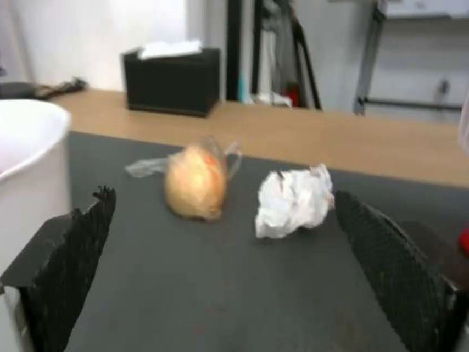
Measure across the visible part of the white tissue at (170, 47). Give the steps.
Physical span ≈ 14.0 cm
Endpoints: (139, 51), (201, 45)
Span in pixels = √((201 − 139)² + (51 − 45)²) = 62 px
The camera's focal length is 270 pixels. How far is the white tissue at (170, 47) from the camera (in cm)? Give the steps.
Depth = focal length × physical span / span in pixels = 270 × 14.0 / 62 = 61.0 cm
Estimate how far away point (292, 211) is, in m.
0.294
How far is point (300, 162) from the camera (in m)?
0.428
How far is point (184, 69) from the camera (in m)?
0.582
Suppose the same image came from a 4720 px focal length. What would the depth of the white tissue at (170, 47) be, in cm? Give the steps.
Depth = focal length × physical span / span in pixels = 4720 × 14.0 / 62 = 1065.8 cm
